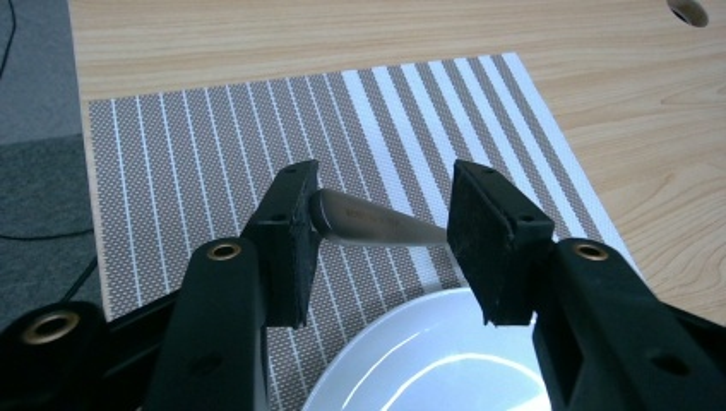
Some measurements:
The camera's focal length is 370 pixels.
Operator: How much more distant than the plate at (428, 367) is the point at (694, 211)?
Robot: Approx. 85 millimetres.
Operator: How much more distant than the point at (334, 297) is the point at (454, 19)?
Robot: Approx. 103 millimetres.
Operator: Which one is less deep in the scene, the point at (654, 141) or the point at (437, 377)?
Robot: The point at (437, 377).
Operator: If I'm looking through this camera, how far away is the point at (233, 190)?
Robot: Approx. 210 millimetres.
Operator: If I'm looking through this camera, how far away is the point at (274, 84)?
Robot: Approx. 242 millimetres.
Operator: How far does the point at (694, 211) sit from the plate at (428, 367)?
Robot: Approx. 244 millimetres.
